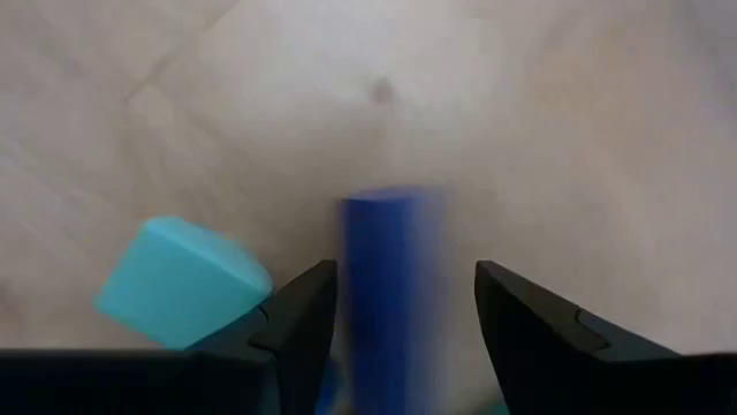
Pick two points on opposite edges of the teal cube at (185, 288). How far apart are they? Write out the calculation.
Real size ≈ 3.3 cm
Opposite edges: (157, 340), (217, 233)
Size in the image = sqrt((217 - 157)^2 + (340 - 233)^2) = 123 px
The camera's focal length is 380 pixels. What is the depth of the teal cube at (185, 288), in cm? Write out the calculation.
Distance = focal length * real size / size in the image = 380 * 3.3 / 123 = 10.2 cm
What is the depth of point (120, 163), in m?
0.11
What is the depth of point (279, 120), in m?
0.11
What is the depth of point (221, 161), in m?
0.11
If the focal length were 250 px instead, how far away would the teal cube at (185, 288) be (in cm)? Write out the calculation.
Distance = focal length * real size / size in the image = 250 * 3.3 / 123 = 6.7 cm
